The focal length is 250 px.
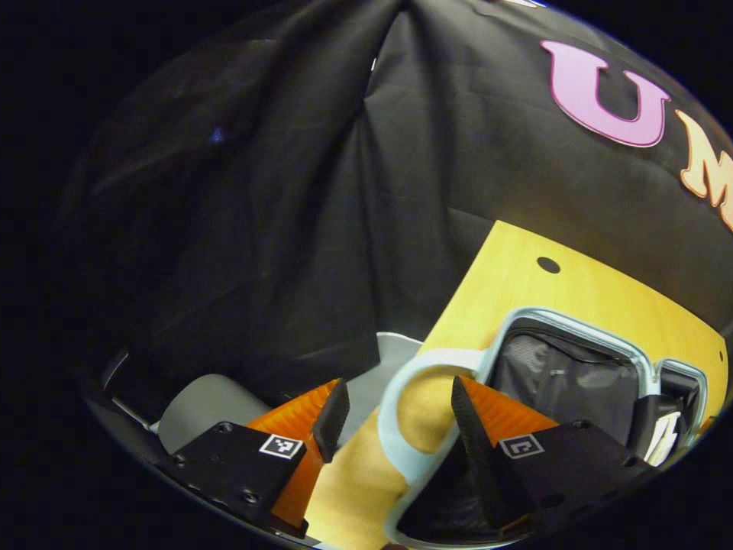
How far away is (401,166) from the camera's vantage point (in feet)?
1.875

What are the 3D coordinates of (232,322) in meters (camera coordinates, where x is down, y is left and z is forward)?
(0.126, 0.329, 0.519)

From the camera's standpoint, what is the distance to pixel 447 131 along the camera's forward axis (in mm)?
465

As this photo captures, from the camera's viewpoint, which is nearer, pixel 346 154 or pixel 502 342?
pixel 502 342

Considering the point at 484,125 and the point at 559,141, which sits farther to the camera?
the point at 484,125

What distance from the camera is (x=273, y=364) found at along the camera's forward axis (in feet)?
2.124

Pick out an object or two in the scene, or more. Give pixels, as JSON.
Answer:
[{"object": "tube", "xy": [668, 439]}]

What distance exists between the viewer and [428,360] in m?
0.205

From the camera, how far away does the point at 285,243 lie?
0.541 metres

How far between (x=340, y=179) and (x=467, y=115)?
0.354 m

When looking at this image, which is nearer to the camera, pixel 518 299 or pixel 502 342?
pixel 502 342

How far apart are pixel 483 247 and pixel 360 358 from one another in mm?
686

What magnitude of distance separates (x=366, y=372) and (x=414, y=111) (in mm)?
1035

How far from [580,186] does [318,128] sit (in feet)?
1.942

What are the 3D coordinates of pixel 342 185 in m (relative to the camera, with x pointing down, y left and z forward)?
(-0.252, 0.066, 0.570)

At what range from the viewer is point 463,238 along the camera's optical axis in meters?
0.639

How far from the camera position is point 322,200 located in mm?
563

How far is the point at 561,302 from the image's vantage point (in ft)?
1.033
